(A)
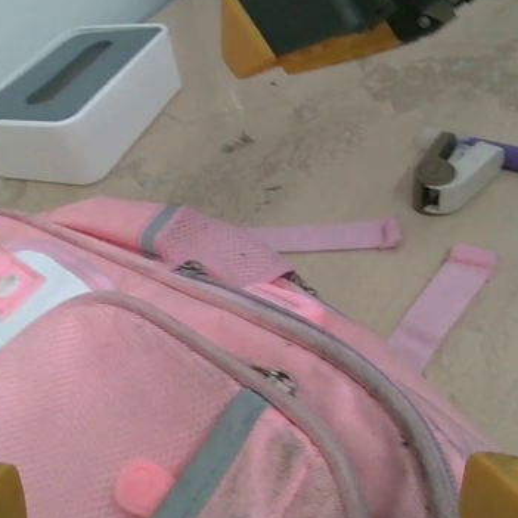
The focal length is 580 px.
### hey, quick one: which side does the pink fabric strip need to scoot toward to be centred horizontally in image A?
Left

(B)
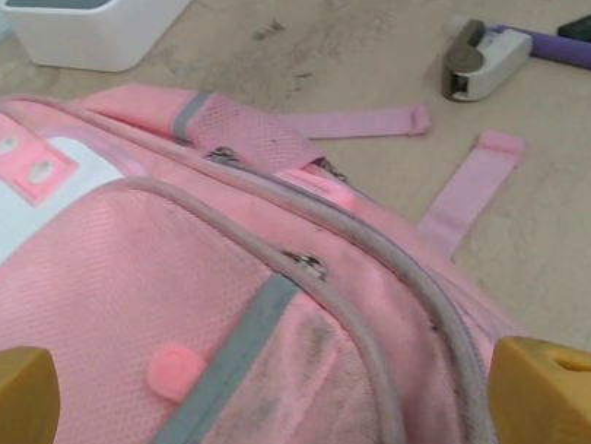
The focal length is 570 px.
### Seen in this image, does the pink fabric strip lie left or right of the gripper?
Right

